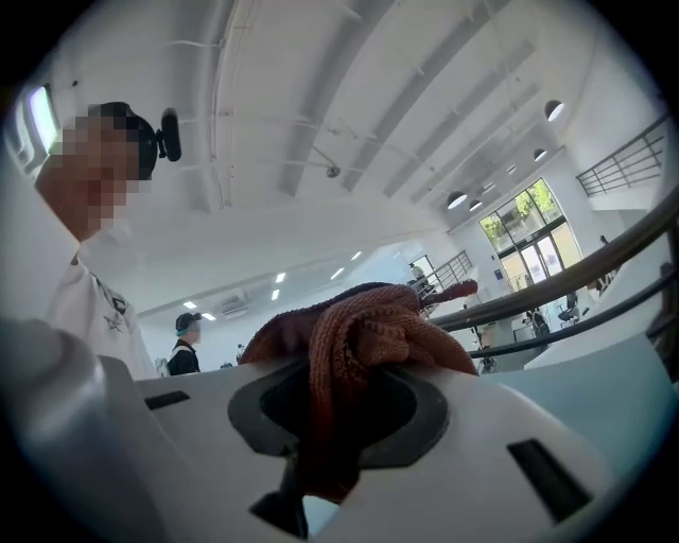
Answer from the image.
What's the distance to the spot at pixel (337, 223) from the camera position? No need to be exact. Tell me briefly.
Relative to the camera, the spot at pixel (337, 223) sits at a depth of 323 centimeters.
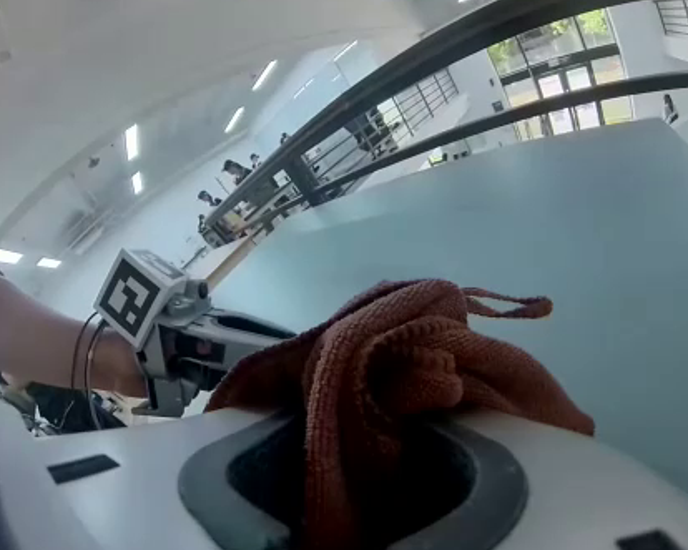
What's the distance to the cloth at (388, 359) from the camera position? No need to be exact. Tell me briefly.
Relative to the camera, the cloth at (388, 359) sits at a depth of 8 centimeters.
